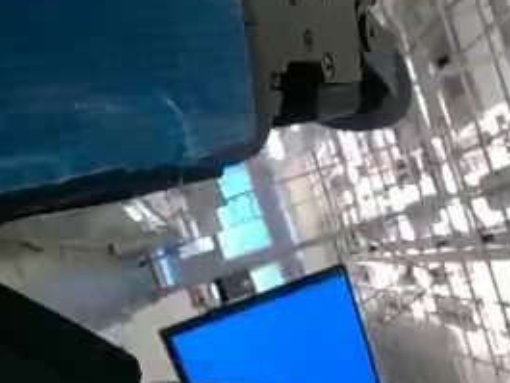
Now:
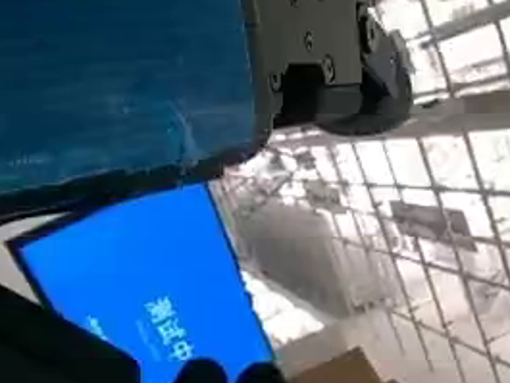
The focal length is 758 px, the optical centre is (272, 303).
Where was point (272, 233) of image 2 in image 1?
[400, 347]
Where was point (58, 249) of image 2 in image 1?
[206, 339]
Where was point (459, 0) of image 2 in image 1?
out of view
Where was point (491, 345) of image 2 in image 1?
out of view
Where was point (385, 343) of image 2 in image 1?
out of view
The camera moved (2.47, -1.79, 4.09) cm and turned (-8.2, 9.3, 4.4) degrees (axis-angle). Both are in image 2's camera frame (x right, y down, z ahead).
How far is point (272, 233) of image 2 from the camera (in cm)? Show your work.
Match in image 1: (400, 347)
Lens distortion: small
Corrected for the turn = (400, 347) rotated by (8.2, -9.3, -4.4) degrees = (275, 233)
Shift in x = 275 - 272 = 3 px, too small to triangulate
Depth ~ 614.0 cm
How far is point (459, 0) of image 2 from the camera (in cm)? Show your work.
Match in image 1: out of view, so can't triangulate
Depth ~ 371.3 cm
